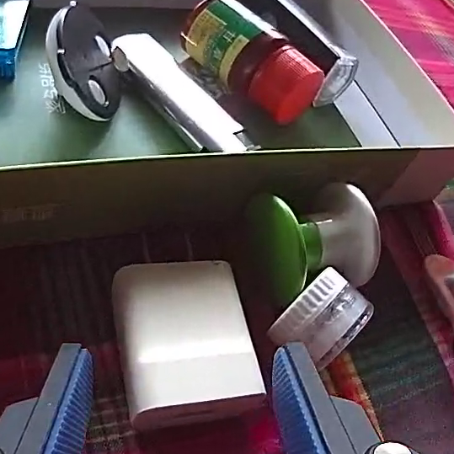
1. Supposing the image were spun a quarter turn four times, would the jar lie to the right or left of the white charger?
Right
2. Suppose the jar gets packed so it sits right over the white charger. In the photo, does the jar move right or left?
Left
